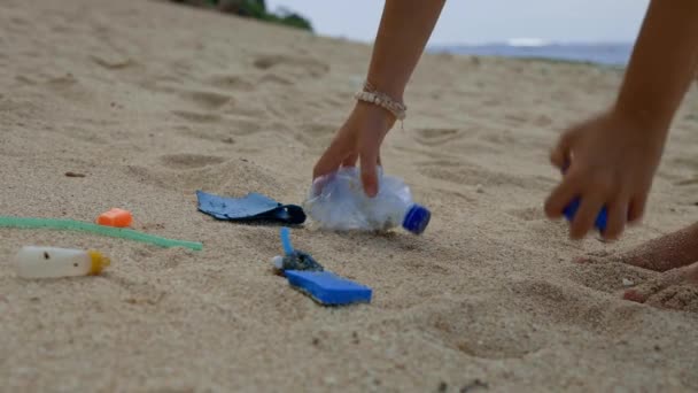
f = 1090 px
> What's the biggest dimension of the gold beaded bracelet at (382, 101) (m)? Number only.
0.06
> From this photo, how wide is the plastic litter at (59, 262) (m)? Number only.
0.03
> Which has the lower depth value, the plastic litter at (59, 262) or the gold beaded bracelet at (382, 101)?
plastic litter
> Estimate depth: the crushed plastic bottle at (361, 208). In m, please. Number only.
1.34
